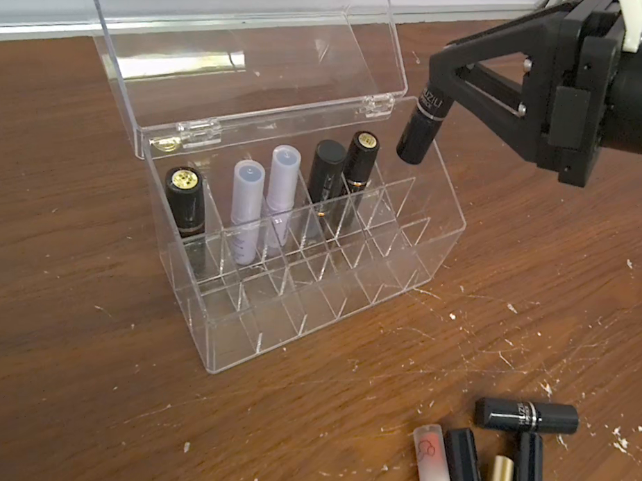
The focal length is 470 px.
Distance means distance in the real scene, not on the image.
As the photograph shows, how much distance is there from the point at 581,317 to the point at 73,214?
39.9cm

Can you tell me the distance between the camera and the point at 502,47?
0.22 metres

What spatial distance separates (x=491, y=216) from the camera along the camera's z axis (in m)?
0.42

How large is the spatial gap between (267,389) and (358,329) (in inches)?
2.87

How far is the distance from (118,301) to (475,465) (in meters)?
0.24

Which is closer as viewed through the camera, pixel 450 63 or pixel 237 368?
pixel 450 63

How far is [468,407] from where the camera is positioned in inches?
12.51

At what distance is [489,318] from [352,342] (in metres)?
0.12

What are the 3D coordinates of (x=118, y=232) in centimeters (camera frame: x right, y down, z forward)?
(-13.0, -0.4, 35.1)

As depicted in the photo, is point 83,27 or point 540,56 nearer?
point 540,56

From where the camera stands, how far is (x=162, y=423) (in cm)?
28.8

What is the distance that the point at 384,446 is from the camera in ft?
0.97

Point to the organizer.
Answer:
(330, 294)

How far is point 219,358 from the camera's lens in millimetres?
304

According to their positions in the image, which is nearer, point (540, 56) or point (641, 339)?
point (540, 56)

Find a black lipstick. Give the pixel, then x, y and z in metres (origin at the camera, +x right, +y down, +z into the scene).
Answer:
(420,128), at (0.063, -0.064, 0.283)

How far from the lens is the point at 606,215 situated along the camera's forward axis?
459 mm

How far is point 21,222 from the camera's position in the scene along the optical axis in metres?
0.34

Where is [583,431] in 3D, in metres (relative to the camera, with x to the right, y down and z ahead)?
(0.199, 0.137, 0.321)
